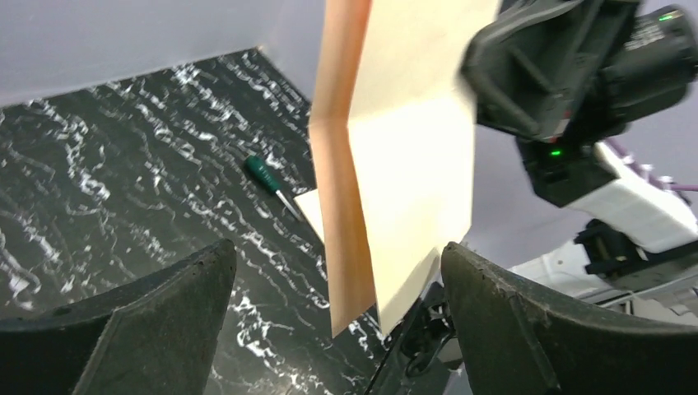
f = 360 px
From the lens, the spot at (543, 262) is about 534 millimeters away.
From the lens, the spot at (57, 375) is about 57 millimeters away.
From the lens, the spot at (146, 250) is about 521 millimeters away.
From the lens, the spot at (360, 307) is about 126 millimeters away.
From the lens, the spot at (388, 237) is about 124 millimeters away.
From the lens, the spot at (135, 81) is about 671 millimeters away.
